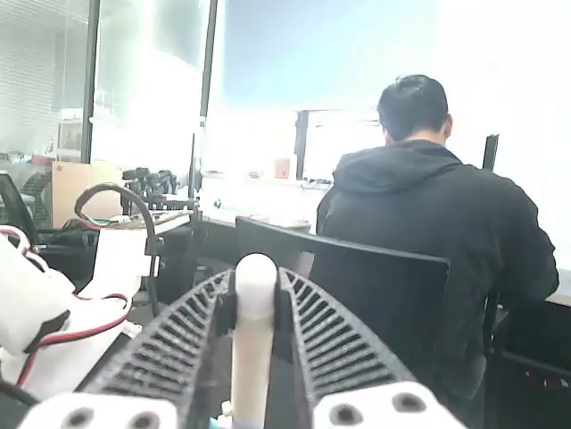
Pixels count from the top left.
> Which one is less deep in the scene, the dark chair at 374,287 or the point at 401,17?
The closer one is the dark chair at 374,287.
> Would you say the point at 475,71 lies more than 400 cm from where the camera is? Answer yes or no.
no
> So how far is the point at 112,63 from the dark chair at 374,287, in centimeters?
It's about 274.0 cm.
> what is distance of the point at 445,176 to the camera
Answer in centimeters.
82.3 cm.
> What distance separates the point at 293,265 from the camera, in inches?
It's 32.6 in away.
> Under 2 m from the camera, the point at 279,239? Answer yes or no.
yes
